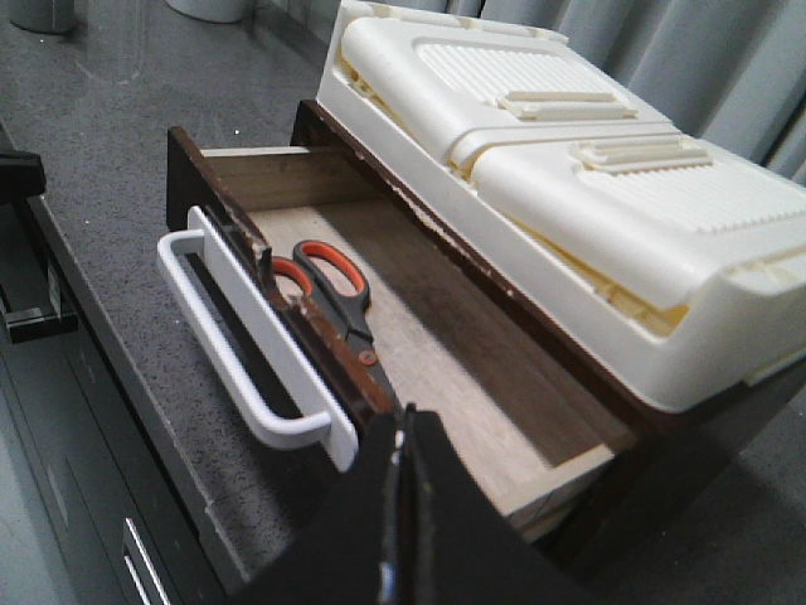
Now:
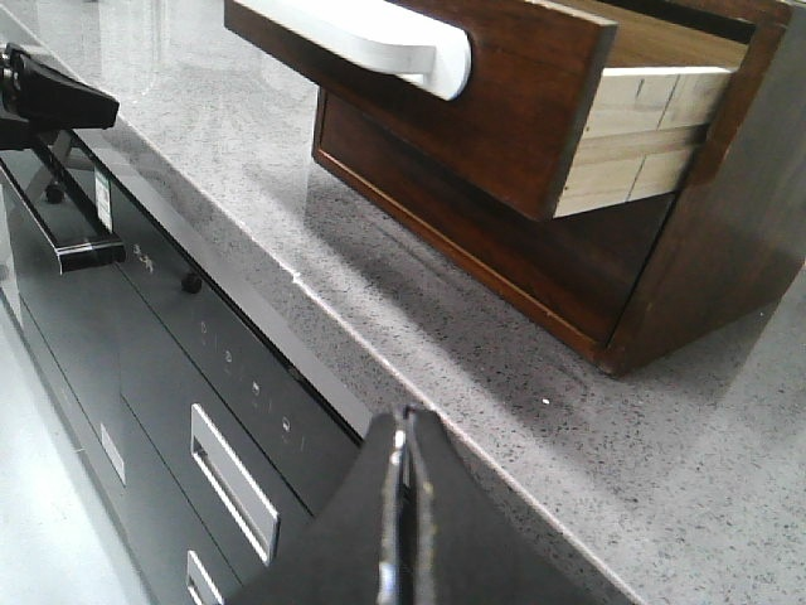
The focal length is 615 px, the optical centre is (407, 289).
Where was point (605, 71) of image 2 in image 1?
hidden
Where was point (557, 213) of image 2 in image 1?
out of view
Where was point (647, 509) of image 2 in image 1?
out of view
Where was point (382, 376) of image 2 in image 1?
out of view
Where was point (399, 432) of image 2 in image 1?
on the gripper
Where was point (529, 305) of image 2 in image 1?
hidden
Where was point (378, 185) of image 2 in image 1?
hidden
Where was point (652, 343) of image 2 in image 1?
out of view
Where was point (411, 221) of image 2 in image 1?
hidden
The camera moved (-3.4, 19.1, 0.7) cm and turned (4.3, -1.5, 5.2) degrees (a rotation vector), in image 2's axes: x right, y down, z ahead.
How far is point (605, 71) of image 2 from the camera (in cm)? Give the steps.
Match in image 1: hidden, so can't triangulate
Estimated depth ≈ 23.3 cm
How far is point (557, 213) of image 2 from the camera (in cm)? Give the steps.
Match in image 1: out of view, so can't triangulate
Estimated depth ≈ 25.8 cm
